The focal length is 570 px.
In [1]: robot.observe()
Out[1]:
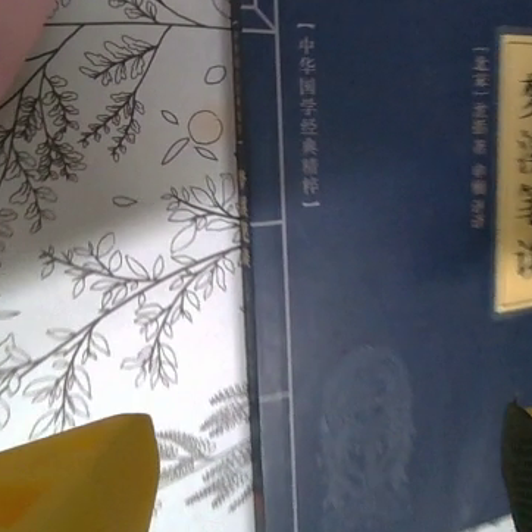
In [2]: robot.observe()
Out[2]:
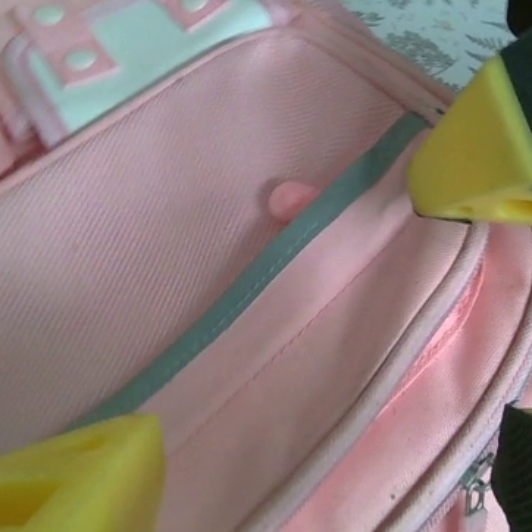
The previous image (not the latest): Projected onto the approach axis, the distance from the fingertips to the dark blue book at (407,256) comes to 0.084 m.
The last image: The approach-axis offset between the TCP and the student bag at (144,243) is 0.121 m.
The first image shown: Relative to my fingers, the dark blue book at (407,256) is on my right.
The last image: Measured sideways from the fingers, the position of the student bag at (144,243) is 0.070 m left.
